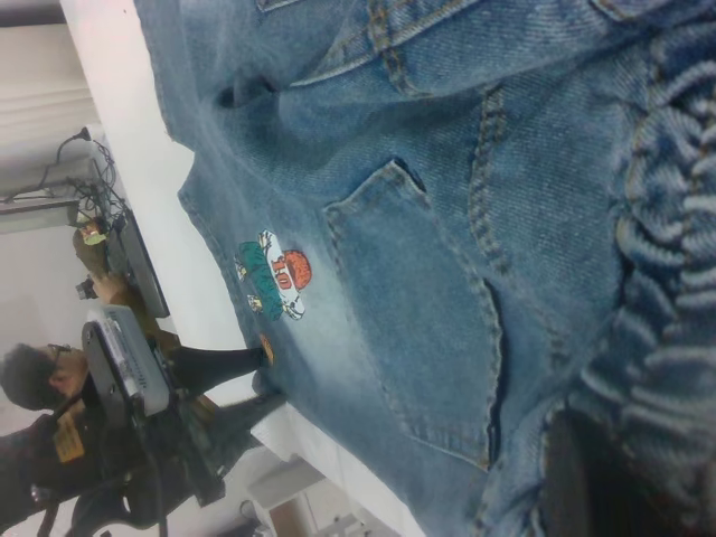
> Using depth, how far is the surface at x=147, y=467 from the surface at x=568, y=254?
~33.6 cm
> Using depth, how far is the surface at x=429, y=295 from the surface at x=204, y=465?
~25.2 cm
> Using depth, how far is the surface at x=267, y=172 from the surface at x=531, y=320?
~16.0 cm
